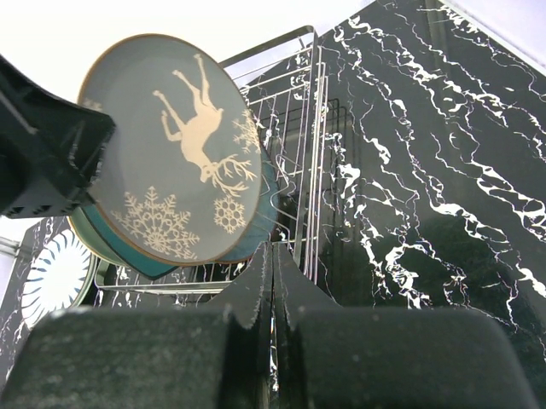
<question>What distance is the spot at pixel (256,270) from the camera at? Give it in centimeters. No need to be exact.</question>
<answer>Approx. 11 cm</answer>
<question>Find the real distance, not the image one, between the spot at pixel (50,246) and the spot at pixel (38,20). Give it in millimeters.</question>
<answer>Approx. 440 mm</answer>
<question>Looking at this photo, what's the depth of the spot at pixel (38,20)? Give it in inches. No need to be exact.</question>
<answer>Approx. 22 in</answer>
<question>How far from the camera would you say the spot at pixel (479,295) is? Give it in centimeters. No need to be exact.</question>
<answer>Approx. 33 cm</answer>
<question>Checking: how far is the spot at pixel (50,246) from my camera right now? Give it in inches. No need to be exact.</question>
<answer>Approx. 28 in</answer>
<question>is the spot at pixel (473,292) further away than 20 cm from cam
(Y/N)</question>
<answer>Y</answer>
